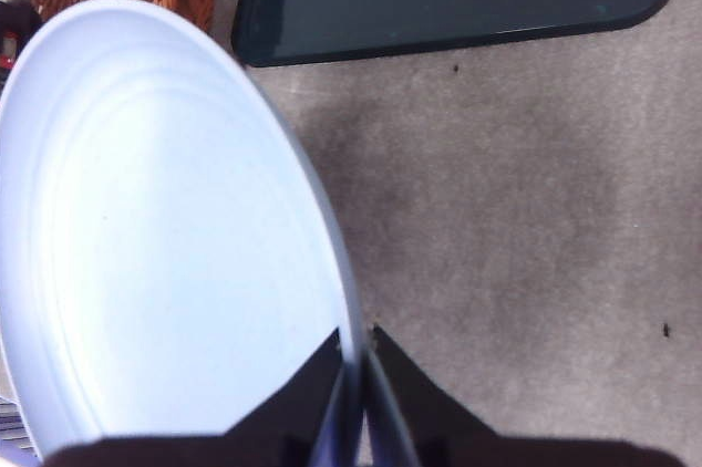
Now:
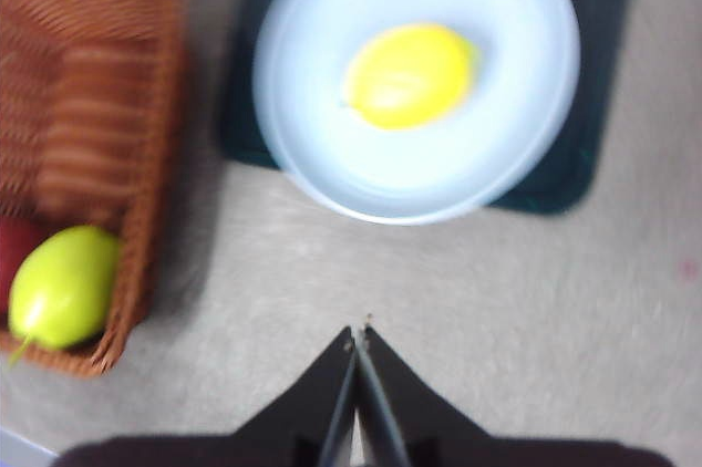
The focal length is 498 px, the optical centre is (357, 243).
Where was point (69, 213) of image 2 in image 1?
hidden
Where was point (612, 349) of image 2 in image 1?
out of view
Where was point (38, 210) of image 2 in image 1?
hidden
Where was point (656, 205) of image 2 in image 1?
out of view
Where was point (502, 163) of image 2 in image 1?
out of view
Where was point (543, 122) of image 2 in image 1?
out of view
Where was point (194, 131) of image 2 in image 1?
hidden
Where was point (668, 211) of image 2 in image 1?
out of view
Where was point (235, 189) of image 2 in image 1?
hidden
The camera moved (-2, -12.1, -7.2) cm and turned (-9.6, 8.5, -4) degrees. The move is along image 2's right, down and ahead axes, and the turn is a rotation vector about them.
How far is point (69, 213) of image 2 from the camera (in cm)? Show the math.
Match in image 1: hidden, so can't triangulate
Depth ≈ 40.6 cm
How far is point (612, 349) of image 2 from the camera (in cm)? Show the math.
Match in image 1: out of view, so can't triangulate
Depth ≈ 29.6 cm
